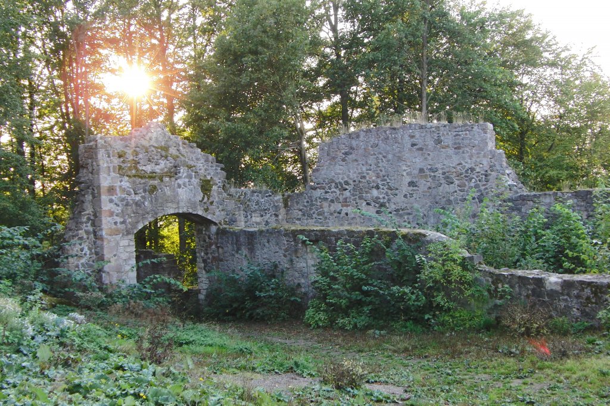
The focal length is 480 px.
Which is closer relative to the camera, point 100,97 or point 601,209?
point 601,209

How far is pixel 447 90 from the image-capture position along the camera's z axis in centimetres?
1923

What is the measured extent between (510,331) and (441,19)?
48.9 ft

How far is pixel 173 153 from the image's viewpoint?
11984 millimetres

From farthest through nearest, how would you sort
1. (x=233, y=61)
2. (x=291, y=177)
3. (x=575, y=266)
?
1. (x=291, y=177)
2. (x=233, y=61)
3. (x=575, y=266)

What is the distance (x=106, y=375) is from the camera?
4.50 metres

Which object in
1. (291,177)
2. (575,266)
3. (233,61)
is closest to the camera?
(575,266)

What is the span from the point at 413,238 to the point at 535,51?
54.6ft

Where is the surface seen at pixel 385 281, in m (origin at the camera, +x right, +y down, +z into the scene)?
(1.41, 1.37, 8.46)

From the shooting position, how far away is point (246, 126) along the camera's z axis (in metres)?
16.7

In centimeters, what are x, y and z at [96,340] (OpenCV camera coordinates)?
(-253, 167, 585)

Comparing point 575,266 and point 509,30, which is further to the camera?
point 509,30

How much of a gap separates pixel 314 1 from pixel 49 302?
611 inches

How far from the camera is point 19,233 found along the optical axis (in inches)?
338

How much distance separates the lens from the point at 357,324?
8.18m

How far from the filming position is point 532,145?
68.9 feet

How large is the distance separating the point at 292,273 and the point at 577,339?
5.55 metres

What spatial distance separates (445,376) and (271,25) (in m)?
13.9

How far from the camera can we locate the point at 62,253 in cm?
1045

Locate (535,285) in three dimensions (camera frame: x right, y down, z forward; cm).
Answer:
(317, 113, 664)

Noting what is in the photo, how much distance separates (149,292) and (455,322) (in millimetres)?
7705

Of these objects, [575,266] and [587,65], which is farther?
[587,65]

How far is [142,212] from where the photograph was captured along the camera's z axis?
11156 millimetres
